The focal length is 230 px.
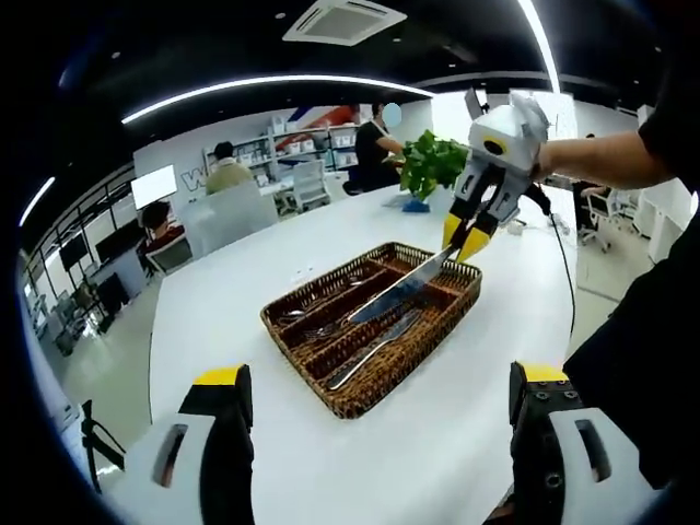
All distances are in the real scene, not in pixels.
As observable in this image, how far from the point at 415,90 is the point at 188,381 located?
604.5cm

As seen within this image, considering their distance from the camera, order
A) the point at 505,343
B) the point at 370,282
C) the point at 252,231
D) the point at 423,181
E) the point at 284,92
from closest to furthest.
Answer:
the point at 505,343 → the point at 370,282 → the point at 423,181 → the point at 252,231 → the point at 284,92

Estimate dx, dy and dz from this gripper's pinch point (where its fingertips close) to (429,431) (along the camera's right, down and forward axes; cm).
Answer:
(6.9, 13.8, 8.9)

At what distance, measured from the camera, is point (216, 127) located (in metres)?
3.49

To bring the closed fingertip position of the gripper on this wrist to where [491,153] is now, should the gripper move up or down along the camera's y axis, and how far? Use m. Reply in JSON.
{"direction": "up", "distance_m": 0.171}

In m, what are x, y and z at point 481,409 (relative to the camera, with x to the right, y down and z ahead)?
(0.136, 0.174, 0.224)

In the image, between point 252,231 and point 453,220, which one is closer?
point 453,220

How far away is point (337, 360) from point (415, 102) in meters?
6.46

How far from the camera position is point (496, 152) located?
0.624 feet

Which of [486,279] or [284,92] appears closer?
[486,279]

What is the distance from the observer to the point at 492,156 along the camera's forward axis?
0.20 m

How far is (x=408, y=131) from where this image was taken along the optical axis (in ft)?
17.76

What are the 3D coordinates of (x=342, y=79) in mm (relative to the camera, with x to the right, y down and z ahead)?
(-574, -3744, 3400)

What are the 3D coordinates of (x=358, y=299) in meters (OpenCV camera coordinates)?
(-0.026, 0.057, 0.432)

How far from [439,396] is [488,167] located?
288 mm

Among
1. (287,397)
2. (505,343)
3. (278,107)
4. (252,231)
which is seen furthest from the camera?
(278,107)

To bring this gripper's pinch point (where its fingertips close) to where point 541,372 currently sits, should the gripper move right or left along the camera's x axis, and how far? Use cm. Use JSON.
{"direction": "right", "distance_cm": 8.1}

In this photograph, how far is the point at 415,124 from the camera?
5.15 meters

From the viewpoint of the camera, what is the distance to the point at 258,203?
106.7cm

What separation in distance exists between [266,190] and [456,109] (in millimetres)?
4487

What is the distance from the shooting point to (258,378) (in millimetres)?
302

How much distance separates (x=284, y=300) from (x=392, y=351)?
0.728ft

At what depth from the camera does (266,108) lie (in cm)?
386.9

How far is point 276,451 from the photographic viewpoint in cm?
19.8

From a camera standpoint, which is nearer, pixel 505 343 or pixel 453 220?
pixel 453 220

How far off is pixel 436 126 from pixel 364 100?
197.3 centimetres

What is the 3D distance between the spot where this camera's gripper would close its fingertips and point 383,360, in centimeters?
21.2
